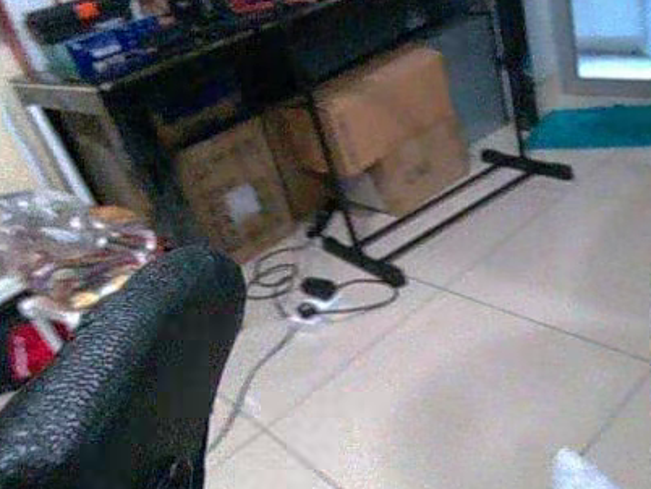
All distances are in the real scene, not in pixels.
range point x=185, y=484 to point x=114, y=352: 2.0 centimeters.
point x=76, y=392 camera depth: 6.5 centimeters.
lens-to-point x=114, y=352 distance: 6.9 centimeters.
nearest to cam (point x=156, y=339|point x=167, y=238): Point x=156, y=339.
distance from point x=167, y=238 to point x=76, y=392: 158.5 centimeters.
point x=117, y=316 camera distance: 7.3 centimeters.
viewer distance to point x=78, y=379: 6.6 centimeters.
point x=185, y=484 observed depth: 7.9 centimeters.
